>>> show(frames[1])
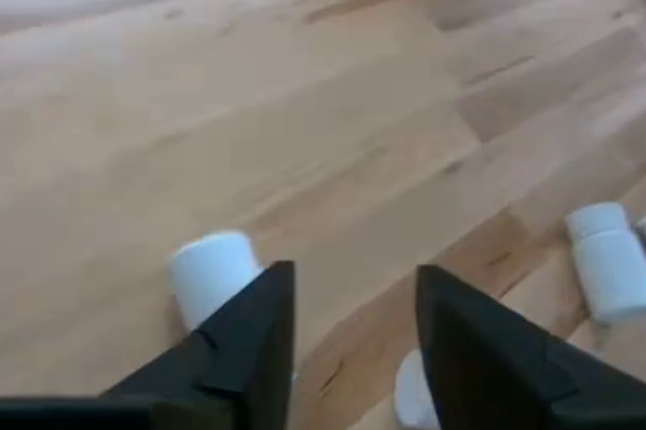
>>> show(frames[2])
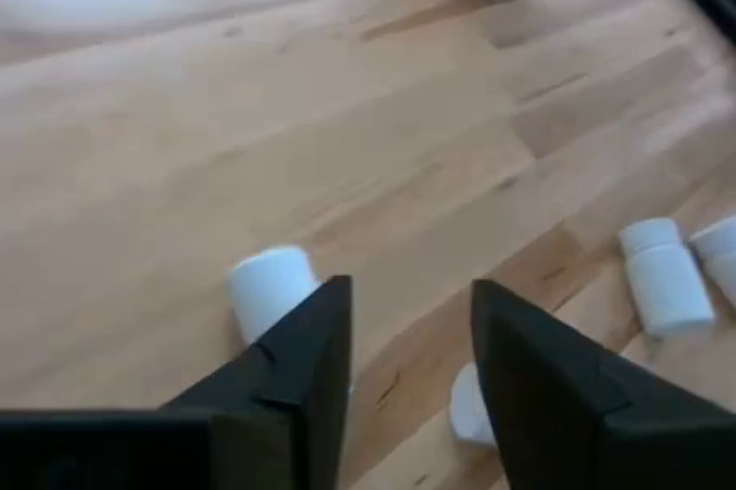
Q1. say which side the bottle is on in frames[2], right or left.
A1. Right

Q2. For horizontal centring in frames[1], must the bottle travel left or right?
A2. Left

